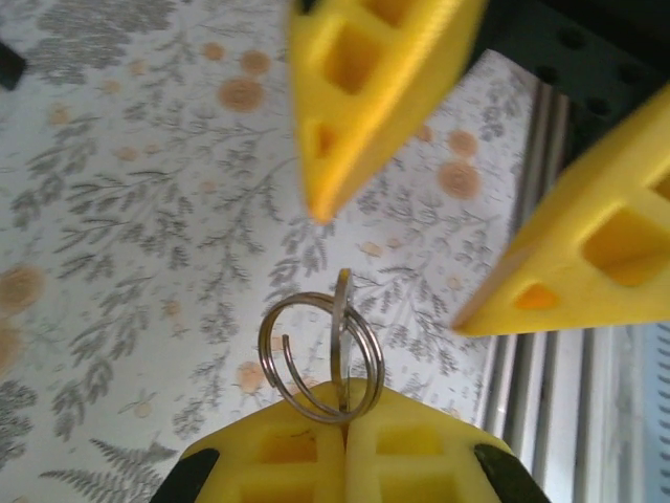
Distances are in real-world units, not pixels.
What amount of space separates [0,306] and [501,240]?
360 mm

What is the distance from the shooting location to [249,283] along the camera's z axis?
0.942ft

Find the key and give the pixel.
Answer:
(340,333)

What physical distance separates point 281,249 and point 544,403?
0.218 metres

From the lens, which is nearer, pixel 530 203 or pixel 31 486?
pixel 31 486

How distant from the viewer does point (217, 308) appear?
27.6 centimetres

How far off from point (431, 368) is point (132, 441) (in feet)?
0.637

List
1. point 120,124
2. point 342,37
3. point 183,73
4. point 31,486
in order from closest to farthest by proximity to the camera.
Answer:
point 342,37 → point 31,486 → point 120,124 → point 183,73

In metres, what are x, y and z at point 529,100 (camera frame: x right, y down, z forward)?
(0.191, -0.153, 0.406)

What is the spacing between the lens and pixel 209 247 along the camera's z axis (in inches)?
11.53

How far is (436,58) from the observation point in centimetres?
8.0

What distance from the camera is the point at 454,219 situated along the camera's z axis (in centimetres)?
33.5

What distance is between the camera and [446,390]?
279mm

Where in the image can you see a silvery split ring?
(315, 357)

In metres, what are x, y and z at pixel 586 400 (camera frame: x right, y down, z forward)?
(0.180, 0.108, 0.292)

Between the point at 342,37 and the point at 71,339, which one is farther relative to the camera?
the point at 71,339

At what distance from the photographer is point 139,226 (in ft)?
0.953

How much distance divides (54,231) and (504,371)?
331mm

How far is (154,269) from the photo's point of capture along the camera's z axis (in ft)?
0.919
